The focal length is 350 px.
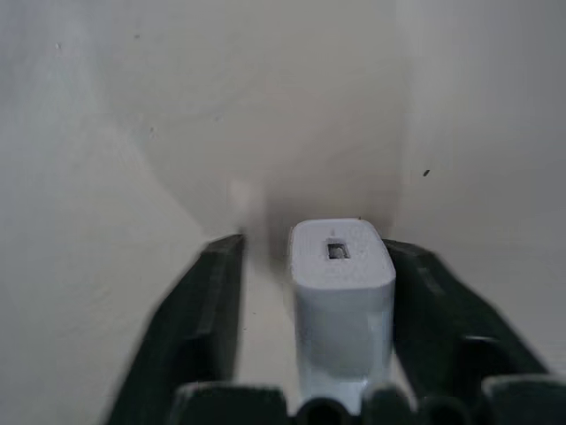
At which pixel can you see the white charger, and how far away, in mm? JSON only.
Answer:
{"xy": [340, 293], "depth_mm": 77}

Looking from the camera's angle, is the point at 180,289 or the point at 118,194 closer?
the point at 180,289

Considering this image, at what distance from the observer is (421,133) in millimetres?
97

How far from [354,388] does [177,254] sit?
0.213 feet

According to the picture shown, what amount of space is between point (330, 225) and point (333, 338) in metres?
0.031

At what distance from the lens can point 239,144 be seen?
0.099m

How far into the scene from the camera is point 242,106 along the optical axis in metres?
0.095

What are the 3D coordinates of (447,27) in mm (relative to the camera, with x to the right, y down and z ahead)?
(43, -46, 87)

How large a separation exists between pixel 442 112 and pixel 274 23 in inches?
2.00

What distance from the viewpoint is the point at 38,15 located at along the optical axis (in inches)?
3.49

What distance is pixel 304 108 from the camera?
0.094 metres

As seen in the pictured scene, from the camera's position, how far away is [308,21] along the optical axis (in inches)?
3.42

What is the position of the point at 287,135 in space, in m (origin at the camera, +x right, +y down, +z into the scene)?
(0.003, -0.021, 0.097)

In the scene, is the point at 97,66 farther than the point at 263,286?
No

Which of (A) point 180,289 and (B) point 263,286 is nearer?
(A) point 180,289

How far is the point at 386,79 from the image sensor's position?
0.300 ft

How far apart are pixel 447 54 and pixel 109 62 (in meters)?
0.090

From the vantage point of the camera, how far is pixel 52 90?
0.310 ft
